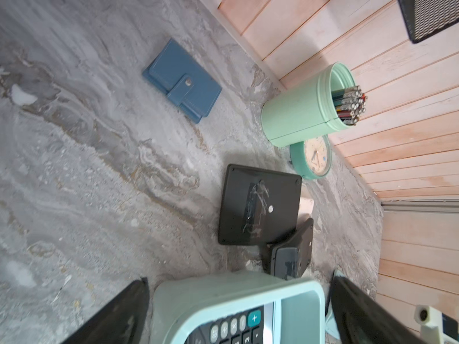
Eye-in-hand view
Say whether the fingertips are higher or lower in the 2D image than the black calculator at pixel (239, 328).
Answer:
Higher.
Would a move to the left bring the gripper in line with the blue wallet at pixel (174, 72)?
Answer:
Yes.
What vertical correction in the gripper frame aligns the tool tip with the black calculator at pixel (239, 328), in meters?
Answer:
Down: 0.181 m.
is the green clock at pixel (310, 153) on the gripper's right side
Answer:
Yes.
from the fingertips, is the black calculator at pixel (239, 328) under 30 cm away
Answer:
Yes.
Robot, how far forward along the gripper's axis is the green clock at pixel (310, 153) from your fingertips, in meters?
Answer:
0.360 m.
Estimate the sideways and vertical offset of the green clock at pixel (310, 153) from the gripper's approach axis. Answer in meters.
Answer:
Right: 0.165 m, down: 0.071 m.
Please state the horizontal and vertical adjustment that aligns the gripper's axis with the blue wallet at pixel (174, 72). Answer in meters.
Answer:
Left: 0.099 m, up: 0.087 m.
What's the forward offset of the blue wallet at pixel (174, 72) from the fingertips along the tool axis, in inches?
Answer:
10.5 in.
